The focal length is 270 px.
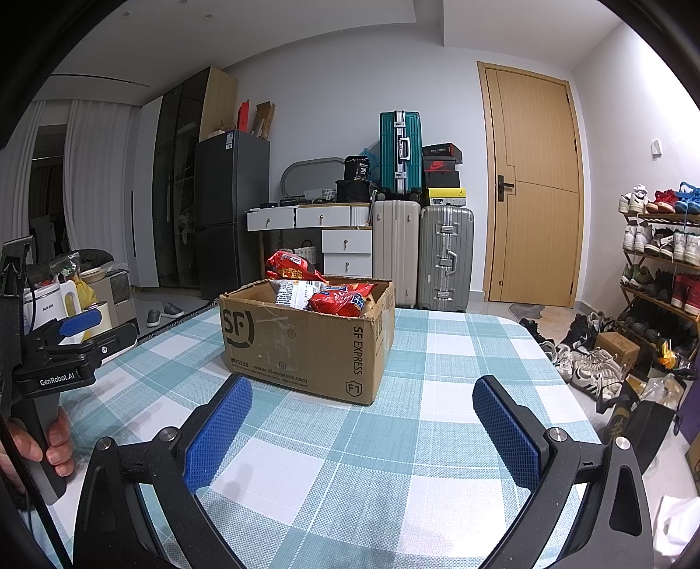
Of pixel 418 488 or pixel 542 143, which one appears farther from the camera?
pixel 542 143

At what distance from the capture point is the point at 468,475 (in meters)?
0.197

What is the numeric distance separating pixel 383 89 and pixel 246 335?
2686 mm

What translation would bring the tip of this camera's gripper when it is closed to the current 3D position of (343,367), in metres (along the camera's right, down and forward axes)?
(-0.023, 0.039, 0.172)

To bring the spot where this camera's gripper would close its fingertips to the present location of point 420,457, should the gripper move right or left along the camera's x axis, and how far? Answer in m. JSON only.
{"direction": "right", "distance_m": 0.055}

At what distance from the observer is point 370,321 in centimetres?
27.5

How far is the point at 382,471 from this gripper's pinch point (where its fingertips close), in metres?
0.146

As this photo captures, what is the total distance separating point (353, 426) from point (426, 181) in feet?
6.415

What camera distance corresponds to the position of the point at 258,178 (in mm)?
2288

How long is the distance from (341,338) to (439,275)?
5.586 ft

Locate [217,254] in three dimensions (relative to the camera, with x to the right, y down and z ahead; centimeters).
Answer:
(-138.4, -45.2, 229.0)

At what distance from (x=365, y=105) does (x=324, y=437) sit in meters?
2.719

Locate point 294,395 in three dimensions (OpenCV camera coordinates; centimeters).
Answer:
(-8.7, 12.0, 32.4)

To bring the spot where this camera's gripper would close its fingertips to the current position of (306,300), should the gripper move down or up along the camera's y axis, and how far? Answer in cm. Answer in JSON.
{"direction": "up", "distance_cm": 3.8}

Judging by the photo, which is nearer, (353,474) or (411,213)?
(353,474)

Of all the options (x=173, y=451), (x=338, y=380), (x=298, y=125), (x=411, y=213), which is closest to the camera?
(x=173, y=451)

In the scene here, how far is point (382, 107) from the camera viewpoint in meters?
2.053

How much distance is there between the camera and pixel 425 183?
73.25 inches

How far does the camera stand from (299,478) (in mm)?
201

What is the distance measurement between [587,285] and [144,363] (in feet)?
10.333

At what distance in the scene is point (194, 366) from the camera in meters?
0.370

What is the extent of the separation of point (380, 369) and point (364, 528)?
0.679 ft

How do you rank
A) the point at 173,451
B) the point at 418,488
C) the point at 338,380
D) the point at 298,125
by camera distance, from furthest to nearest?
1. the point at 298,125
2. the point at 338,380
3. the point at 418,488
4. the point at 173,451

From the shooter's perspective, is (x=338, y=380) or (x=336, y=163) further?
(x=336, y=163)

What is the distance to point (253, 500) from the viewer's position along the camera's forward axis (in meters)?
0.168

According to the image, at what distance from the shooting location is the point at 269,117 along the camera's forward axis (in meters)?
2.221

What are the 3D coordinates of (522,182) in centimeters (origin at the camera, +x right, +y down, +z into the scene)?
(147.6, -110.2, 198.8)
